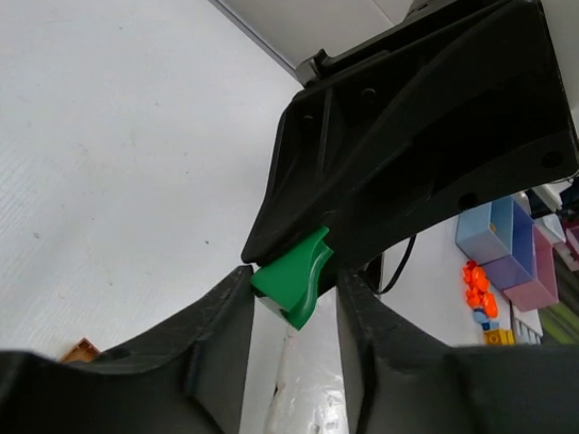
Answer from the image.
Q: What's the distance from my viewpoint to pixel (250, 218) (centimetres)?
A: approximately 46.6 cm
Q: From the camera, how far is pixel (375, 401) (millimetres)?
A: approximately 59 mm
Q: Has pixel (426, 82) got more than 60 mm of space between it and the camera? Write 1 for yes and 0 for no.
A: 1
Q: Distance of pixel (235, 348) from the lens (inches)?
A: approximately 4.4 in
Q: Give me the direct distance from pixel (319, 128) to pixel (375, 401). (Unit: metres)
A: approximately 0.135 m
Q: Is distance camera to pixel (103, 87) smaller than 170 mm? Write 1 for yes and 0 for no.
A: 0
